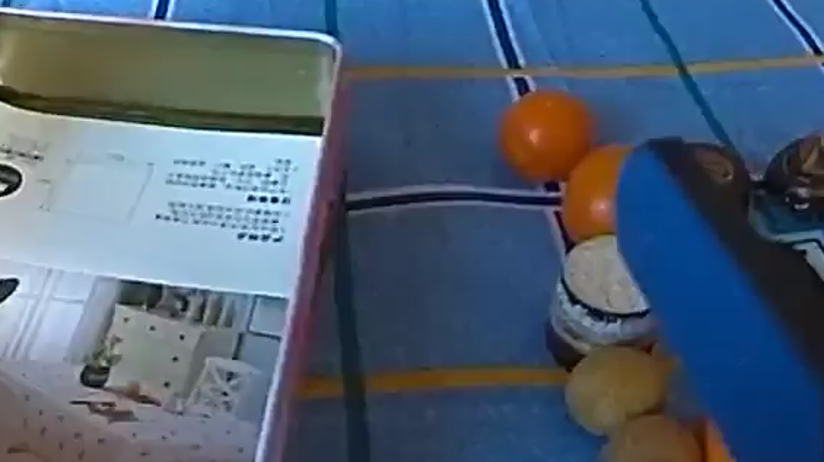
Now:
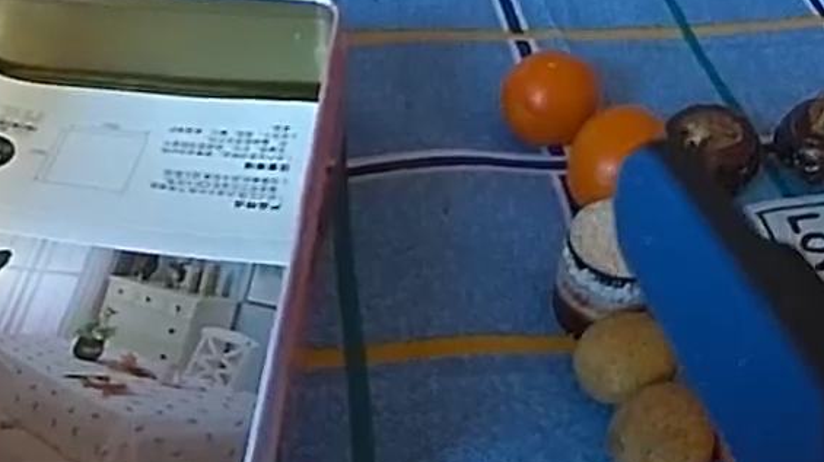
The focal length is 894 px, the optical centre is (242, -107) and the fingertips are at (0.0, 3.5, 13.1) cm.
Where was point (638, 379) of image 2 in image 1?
[628, 411]
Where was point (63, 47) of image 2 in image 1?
[69, 78]
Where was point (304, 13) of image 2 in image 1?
[306, 50]
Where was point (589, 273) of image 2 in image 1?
[582, 308]
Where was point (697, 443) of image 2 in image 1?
out of view
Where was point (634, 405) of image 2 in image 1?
[624, 436]
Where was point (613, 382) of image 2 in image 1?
[603, 414]
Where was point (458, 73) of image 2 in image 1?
[458, 110]
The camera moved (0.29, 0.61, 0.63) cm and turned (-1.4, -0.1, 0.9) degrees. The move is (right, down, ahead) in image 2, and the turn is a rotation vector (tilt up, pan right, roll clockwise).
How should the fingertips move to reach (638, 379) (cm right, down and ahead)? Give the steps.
In image 1: (628, 411)
Lens distortion: too large to triangulate
Depth ≈ 17.9 cm
Right of the camera ≈ 9.7 cm
Down from the camera ≈ 11.9 cm
From the fingertips = (right, down, depth) − fingertips = (9.7, 11.9, 17.9) − (0.0, 3.5, 13.1) = (9.7, 8.4, 4.8) cm
Between the fingers? no
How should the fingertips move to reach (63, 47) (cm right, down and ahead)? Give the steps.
In image 1: (69, 78)
Lens distortion: small
With the camera's turn undone = (69, 78) rotated by (1.4, 0.1, -0.9) degrees = (74, 58)
Parallax in x = 74 − 63 = 11 px
Pixels from centre = 74 − 242 = -168 px
Depth = (focal length × move right − pixels from centre × move ahead) / parallax = (894 × 0.29 − (-168) × 0.63) / 11 = (259.26 − (-105.84)) / 11 = 365.1 / 11 = 33.2 cm
Right of the camera ≈ -6.8 cm
Down from the camera ≈ 5.9 cm
From the fingertips = (right, down, depth) − fingertips = (-6.8, 5.9, 33.2) − (0.0, 3.5, 13.1) = (-6.8, 2.4, 20.1) cm
Between the fingers? no
